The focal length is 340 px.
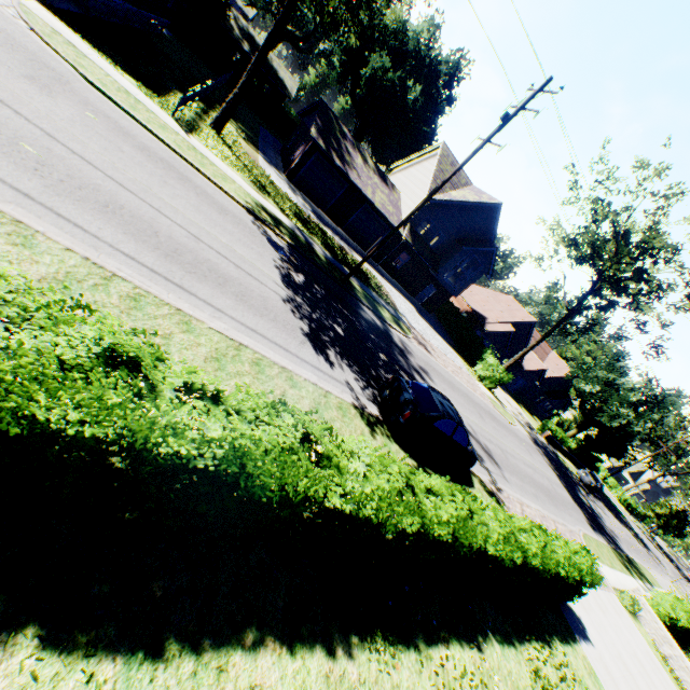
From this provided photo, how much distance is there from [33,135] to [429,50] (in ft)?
220

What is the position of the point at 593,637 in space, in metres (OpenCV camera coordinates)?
(8.63, 10.17, 11.98)

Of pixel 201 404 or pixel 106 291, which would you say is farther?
pixel 106 291

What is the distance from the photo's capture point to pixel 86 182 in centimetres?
764

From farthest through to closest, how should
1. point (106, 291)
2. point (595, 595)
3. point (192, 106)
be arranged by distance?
point (192, 106), point (595, 595), point (106, 291)

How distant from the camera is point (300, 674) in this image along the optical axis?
14.1 feet

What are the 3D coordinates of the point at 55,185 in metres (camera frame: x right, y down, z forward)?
(-5.73, -3.15, 6.83)

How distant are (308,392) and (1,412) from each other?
6177 mm

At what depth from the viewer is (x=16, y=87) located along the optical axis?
801cm

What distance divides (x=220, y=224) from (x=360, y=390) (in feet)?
23.7

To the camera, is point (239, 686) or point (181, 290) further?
point (181, 290)

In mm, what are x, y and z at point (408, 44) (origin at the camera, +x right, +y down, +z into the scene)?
(9666, -46018, 52875)

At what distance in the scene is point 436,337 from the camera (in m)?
29.6

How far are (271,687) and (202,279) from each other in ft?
25.1

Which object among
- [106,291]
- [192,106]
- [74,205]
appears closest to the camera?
[106,291]

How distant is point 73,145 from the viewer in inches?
323

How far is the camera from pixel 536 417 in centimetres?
4950

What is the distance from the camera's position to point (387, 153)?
60.1m

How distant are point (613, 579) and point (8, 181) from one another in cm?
2973

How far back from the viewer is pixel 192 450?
339 centimetres

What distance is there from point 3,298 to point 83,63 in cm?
1390

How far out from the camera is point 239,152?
20578 millimetres
